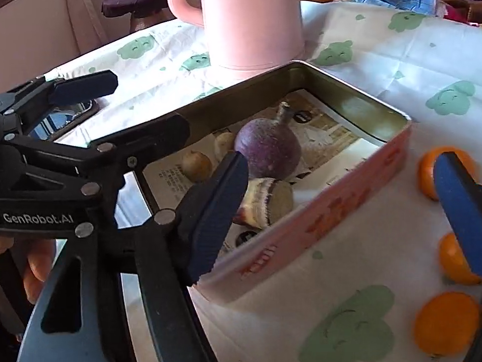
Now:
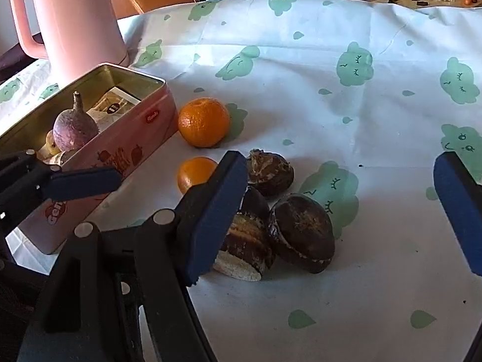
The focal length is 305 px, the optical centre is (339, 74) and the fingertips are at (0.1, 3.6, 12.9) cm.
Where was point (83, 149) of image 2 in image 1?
[317, 197]
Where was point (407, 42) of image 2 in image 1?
out of view
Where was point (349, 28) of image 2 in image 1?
out of view
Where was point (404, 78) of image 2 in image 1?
out of view
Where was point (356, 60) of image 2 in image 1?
out of view
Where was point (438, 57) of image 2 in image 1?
out of view
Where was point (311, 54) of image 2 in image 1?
out of view
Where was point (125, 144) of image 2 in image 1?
[358, 188]
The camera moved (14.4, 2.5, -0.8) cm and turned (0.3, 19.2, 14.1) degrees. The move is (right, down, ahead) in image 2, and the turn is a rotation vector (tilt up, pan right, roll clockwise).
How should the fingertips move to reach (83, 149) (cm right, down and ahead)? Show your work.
Same point in image 1: (317, 197)
Lens distortion: too large to triangulate
Depth by eye ≈ 16.4 cm
Right of the camera ≈ -19.3 cm
Down from the camera ≈ 5.6 cm
From the fingertips = (right, down, depth) - fingertips = (-19.3, 5.6, 16.4) - (0.1, 3.6, 12.9) = (-19.4, 2.0, 3.5) cm
Would the fingertips close on that exact spot? no
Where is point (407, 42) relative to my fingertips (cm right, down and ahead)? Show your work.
Same point in image 1: out of view, so can't triangulate
Depth by eye ≈ 35.4 cm
Right of the camera = (x - centre x) · depth / focal length = (407 - 339) · 35.4 / 305 = 7.9 cm
Down from the camera = (y - centre y) · depth / focal length = (42 - 74) · 35.4 / 305 = -3.7 cm
From the fingertips = (right, down, depth) - fingertips = (7.9, -3.7, 35.4) - (0.1, 3.6, 12.9) = (7.8, -7.3, 22.5) cm
Would the fingertips close on that exact spot? no
